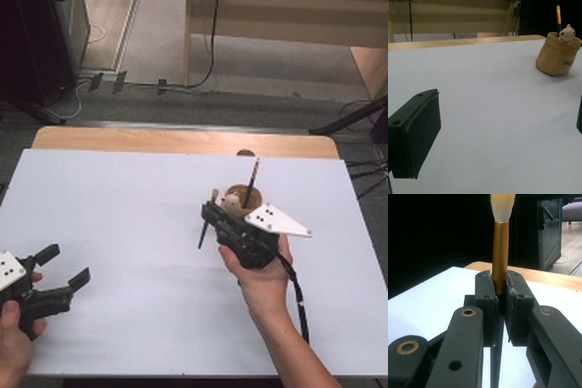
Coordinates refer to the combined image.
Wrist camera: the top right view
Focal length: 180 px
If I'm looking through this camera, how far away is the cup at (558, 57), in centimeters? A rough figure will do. 35 cm.
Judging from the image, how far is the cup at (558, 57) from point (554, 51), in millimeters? 13 mm.
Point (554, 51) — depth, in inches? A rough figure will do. 14 in.
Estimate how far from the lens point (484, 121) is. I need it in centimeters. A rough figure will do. 23 cm.
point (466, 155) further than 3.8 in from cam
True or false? True.
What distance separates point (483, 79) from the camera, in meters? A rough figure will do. 0.32 m.
